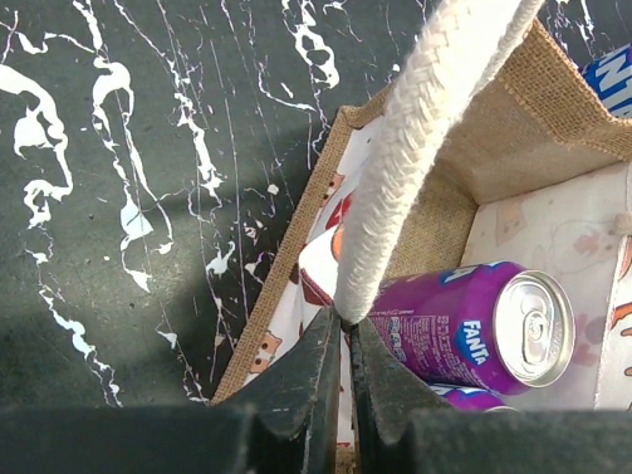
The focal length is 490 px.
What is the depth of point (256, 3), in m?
0.30
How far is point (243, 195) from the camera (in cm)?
28.2
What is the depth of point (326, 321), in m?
0.14
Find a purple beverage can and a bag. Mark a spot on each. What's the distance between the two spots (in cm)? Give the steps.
Purple beverage can: pixel (489, 327), depth ~ 21.6 cm
Bag: pixel (537, 140), depth ~ 23.4 cm
Gap across the image ~ 9.1 cm
Depth gap = 23.4 - 21.6 = 1.8 cm
Total distance = sqrt(gap across the image**2 + depth gap**2) = sqrt(9.1**2 + 1.8**2) = 9.3 cm
